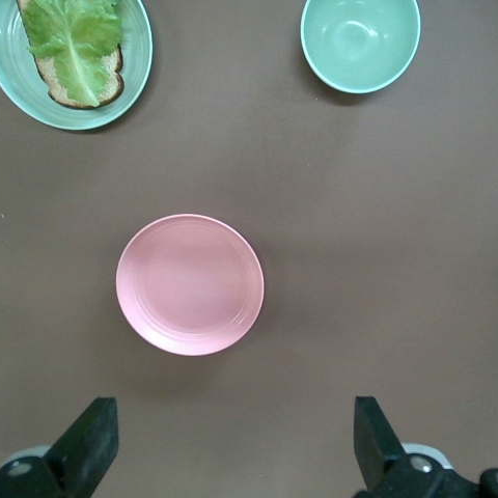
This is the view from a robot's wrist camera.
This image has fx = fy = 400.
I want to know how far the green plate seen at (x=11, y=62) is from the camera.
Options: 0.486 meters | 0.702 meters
0.486 meters
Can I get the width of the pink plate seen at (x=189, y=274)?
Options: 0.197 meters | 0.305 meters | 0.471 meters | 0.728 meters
0.197 meters
